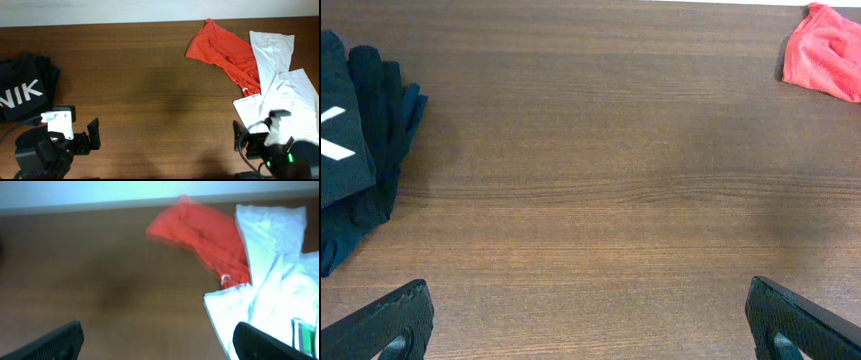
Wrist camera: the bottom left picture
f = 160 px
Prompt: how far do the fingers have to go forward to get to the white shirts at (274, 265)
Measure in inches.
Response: 12.2 in

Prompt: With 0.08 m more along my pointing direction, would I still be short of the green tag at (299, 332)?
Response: yep

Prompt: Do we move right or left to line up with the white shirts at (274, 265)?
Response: right

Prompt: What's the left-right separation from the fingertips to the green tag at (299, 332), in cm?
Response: right: 28.5 cm

